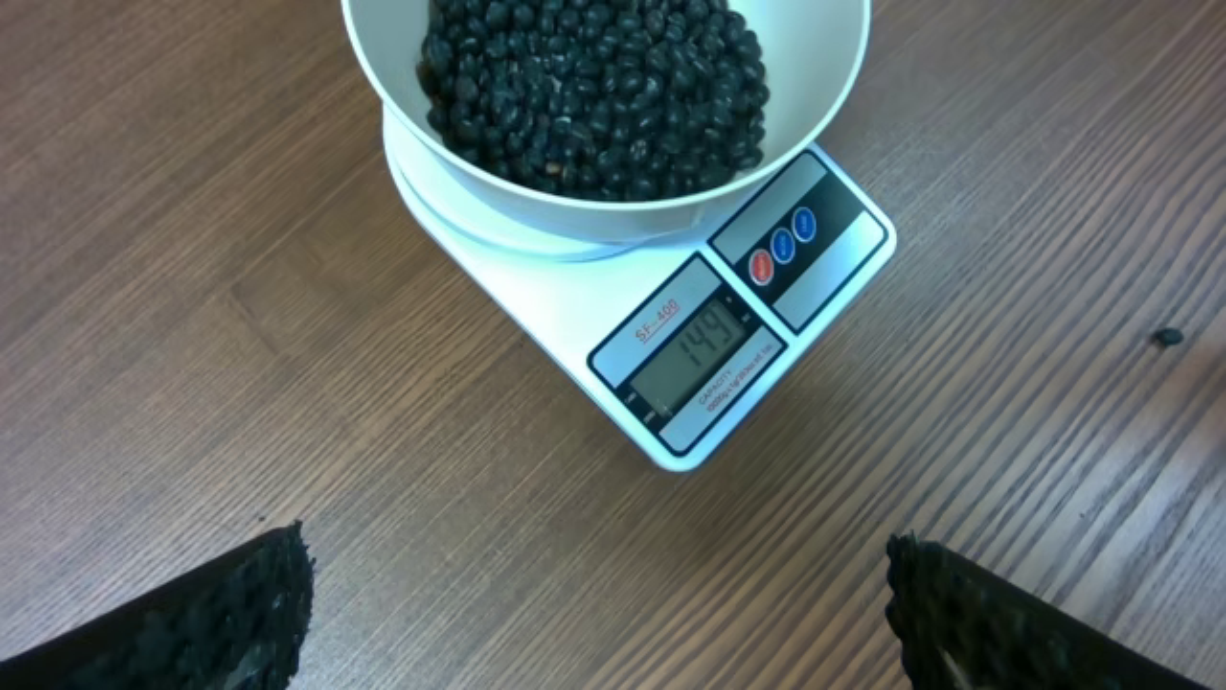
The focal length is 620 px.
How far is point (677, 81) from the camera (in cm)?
23.6
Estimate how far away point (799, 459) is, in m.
0.27
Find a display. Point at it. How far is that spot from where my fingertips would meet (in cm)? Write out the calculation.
Where the fingertips would meet: at (608, 567), depth ≈ 9.5 cm
Display: at (682, 365), depth ≈ 25.3 cm
Forward = object depth - fingertip depth = 25.3 - 9.5 = 15.8 cm
Right of the fingertips ≈ 2.9 cm
Down from the fingertips ≈ -2.6 cm
Distance = √(forward² + right² + down²) = √(15.8² + 2.9² + (-2.6)²) = 16.3 cm
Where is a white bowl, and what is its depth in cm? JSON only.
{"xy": [811, 29], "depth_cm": 22.7}
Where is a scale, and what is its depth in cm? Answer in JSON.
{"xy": [679, 319], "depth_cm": 25.6}
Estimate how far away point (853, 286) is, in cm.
27.1
